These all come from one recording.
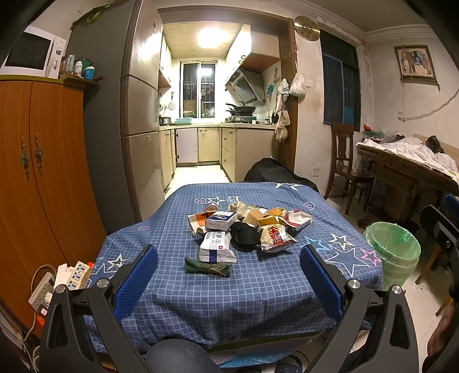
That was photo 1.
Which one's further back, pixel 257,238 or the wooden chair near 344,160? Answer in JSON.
{"answer": "wooden chair near 344,160"}
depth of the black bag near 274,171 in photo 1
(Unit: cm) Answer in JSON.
{"answer_cm": 160.4}
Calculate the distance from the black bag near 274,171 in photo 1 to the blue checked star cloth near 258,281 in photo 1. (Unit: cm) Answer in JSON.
{"answer_cm": 141.8}
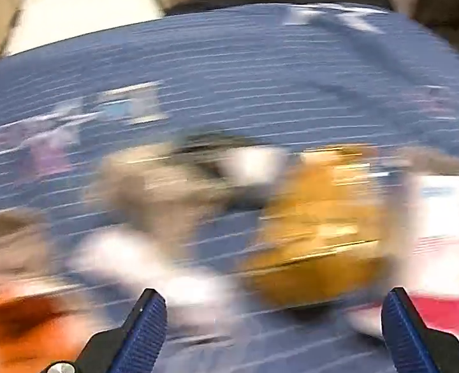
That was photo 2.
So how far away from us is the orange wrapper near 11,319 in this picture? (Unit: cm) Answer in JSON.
{"answer_cm": 17.2}
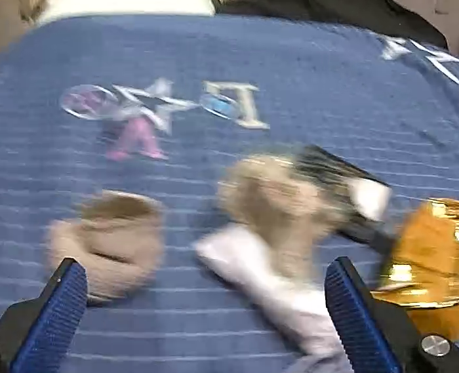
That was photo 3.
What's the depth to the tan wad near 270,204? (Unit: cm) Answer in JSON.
{"answer_cm": 20.7}
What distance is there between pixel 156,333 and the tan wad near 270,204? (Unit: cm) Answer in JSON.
{"answer_cm": 8.7}
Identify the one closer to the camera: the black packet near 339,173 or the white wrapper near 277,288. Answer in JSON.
{"answer": "white wrapper"}
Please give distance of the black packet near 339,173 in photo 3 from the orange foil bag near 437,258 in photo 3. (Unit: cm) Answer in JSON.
{"answer_cm": 8.6}
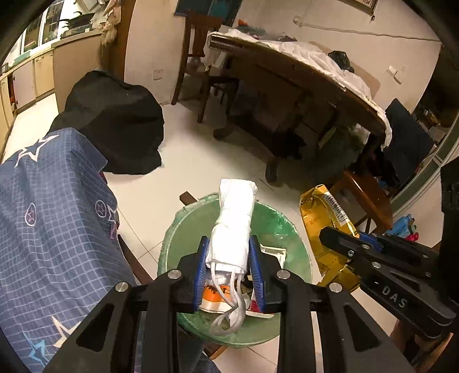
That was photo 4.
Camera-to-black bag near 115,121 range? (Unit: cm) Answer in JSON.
{"answer_cm": 75.6}
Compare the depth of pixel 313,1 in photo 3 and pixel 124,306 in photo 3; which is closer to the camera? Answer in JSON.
{"answer": "pixel 124,306 in photo 3"}
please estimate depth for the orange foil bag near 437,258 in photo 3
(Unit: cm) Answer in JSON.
{"answer_cm": 19.2}
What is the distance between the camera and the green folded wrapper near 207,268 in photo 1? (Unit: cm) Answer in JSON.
{"answer_cm": 30.8}
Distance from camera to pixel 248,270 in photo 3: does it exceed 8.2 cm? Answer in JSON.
{"answer": true}
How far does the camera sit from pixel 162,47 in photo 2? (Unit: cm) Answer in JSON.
{"answer_cm": 38.3}
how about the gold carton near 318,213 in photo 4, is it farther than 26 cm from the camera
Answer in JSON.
{"answer": false}
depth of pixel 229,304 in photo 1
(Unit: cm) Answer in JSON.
{"answer_cm": 24.7}
